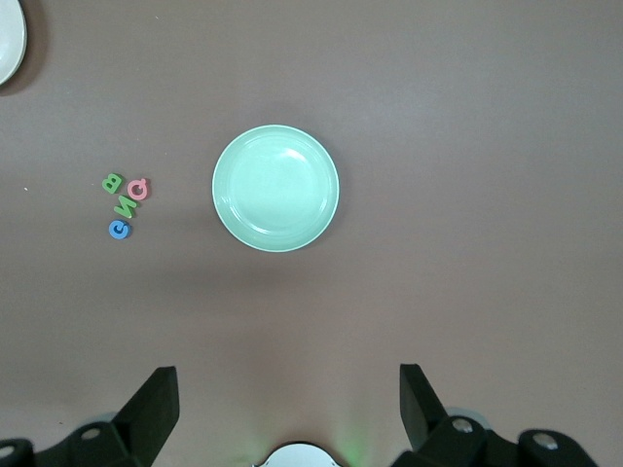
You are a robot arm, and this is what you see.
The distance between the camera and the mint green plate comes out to 24.0 inches.
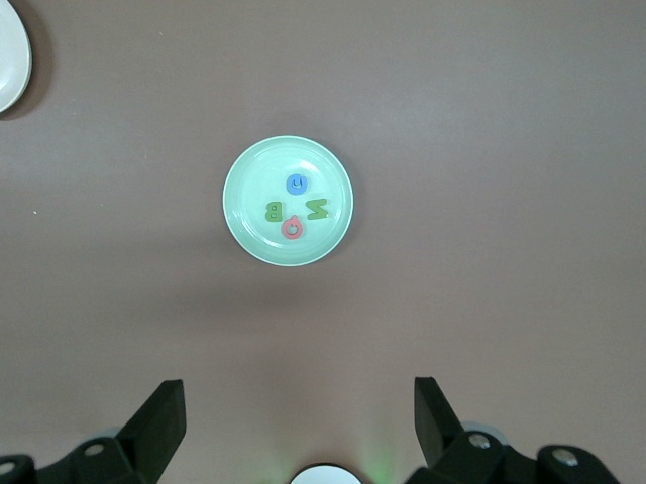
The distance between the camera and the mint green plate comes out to 24.2 inches.
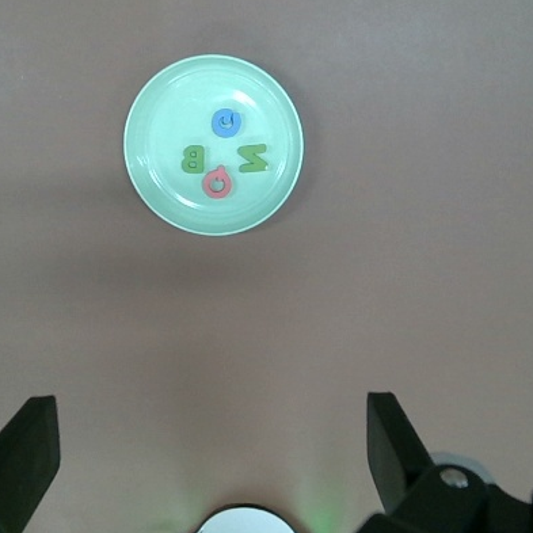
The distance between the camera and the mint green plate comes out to 23.5 inches.
